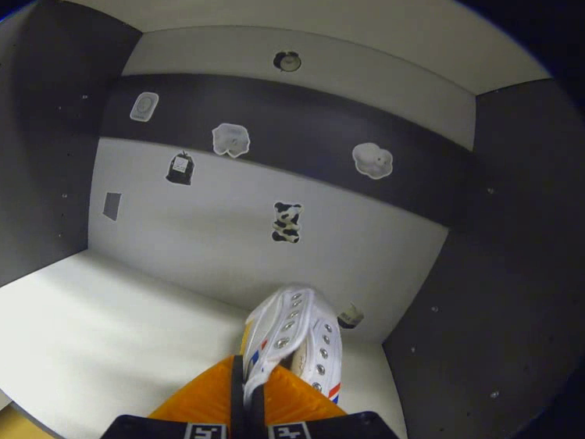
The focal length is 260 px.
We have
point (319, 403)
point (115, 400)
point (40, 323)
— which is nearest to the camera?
point (319, 403)

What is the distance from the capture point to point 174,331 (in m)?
0.216

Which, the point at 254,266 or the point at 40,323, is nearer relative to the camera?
the point at 40,323

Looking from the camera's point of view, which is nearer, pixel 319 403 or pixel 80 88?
pixel 319 403

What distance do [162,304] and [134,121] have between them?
10.75 inches

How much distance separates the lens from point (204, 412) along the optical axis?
66 millimetres

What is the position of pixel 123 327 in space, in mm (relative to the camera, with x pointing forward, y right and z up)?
(187, -169, -124)

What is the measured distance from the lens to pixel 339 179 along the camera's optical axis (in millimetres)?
268

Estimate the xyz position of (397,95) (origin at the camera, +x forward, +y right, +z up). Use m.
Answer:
(0.247, 0.135, 0.170)

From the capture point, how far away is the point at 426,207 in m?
0.269

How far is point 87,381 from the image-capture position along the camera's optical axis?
0.336ft

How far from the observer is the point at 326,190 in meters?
0.270

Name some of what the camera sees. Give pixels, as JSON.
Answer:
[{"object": "shoe", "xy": [293, 335]}]

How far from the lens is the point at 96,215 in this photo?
11.02 inches

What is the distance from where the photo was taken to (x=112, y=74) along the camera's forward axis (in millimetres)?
222

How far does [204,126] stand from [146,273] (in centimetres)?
23.7

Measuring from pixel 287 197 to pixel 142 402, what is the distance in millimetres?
266

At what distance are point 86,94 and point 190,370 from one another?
389 mm
